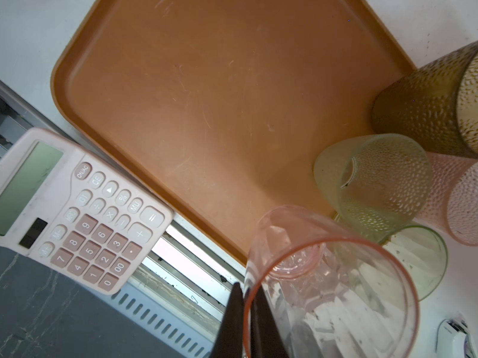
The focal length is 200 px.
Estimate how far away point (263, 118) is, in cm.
21.5
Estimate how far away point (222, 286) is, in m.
0.254
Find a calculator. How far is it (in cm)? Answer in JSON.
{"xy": [55, 206], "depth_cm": 19.6}
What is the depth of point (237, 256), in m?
0.237
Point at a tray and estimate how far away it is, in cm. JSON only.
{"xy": [212, 92], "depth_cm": 20.8}
